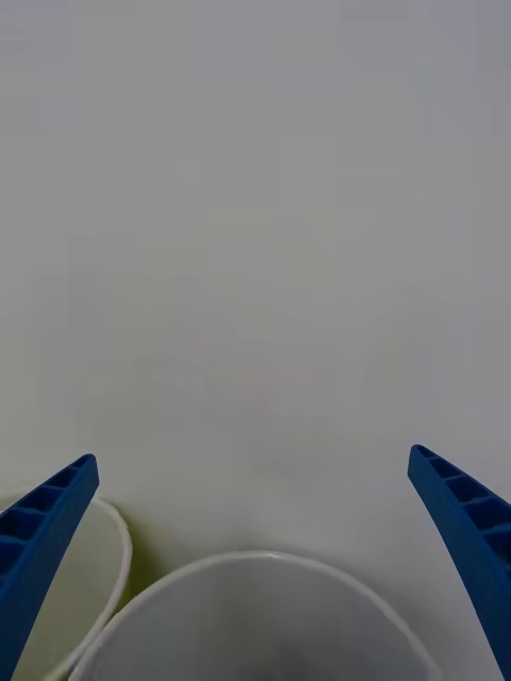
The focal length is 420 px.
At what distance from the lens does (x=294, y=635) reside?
11.74 inches

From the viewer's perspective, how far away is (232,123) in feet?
0.86

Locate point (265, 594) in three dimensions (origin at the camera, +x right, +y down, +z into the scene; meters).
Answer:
(0.010, 0.181, 0.298)

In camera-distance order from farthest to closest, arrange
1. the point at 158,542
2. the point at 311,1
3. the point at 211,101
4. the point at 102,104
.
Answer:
the point at 158,542 > the point at 102,104 > the point at 211,101 > the point at 311,1

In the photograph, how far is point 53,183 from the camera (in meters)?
0.31

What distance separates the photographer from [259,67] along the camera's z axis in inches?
9.85

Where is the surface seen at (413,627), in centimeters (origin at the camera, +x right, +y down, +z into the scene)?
(12.2, 21.4, 31.1)

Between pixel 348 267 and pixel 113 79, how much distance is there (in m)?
0.20

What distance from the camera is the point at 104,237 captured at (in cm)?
30.6

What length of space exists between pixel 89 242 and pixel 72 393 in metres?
0.12

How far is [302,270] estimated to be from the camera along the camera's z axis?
26.4 centimetres

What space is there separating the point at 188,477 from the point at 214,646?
121 mm

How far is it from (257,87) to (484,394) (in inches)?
9.03

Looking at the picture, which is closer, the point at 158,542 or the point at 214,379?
the point at 214,379

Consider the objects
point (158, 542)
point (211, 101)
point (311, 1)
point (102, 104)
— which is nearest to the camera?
point (311, 1)

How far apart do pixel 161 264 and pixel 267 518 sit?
20.2 centimetres

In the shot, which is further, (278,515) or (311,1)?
(278,515)

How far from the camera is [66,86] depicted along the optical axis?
0.958ft

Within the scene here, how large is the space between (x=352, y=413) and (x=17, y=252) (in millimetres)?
287

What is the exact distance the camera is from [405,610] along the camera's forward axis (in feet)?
1.01

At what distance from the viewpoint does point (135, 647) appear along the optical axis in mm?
263

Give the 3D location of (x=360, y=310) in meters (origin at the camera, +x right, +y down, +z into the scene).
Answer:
(0.066, -0.020, 0.254)

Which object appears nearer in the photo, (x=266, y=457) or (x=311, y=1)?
(x=311, y=1)
